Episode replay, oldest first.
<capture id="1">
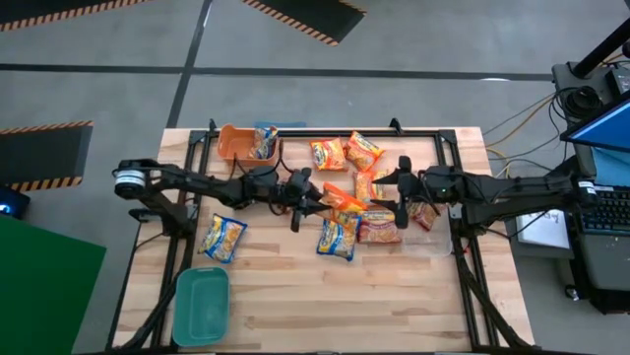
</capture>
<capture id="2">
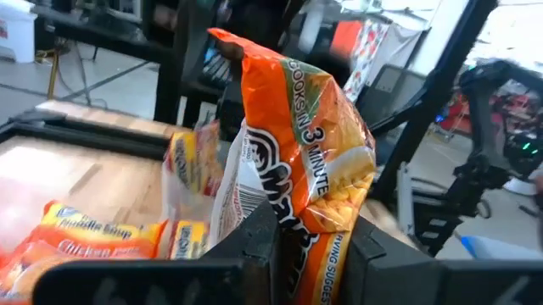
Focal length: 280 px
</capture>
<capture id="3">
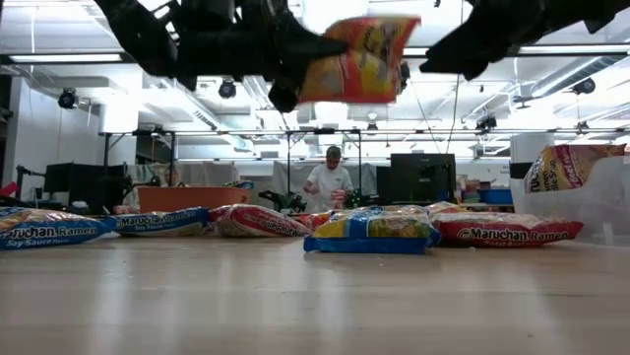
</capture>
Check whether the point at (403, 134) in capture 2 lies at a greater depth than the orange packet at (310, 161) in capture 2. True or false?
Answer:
True.
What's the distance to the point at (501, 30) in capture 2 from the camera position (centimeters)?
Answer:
304.0
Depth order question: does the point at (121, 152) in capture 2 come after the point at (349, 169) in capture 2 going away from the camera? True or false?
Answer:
True.
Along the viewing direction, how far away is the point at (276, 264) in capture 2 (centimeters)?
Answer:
6.9
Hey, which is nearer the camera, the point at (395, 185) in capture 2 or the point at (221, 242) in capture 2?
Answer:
point at (221, 242) in capture 2
